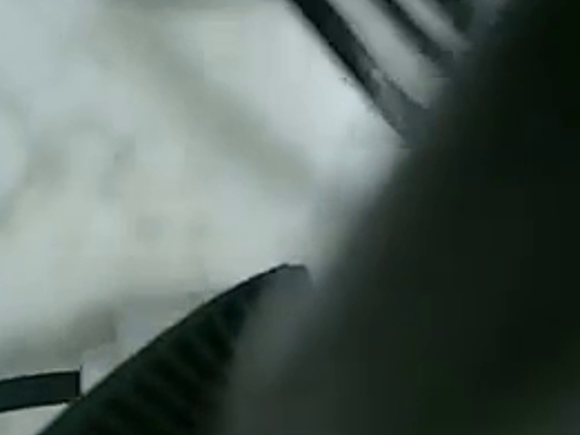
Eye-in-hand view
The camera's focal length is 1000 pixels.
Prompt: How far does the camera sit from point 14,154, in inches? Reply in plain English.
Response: Looks like 6.9 in.

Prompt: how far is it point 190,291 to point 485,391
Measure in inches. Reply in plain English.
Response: Roughly 3.1 in in a straight line.

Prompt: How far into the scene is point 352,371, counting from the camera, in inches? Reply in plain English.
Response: It's about 4.4 in away.

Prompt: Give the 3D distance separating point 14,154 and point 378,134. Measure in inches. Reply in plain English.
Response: I get 2.4 in.

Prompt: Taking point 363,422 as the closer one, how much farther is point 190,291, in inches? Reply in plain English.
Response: 2.5 in farther.

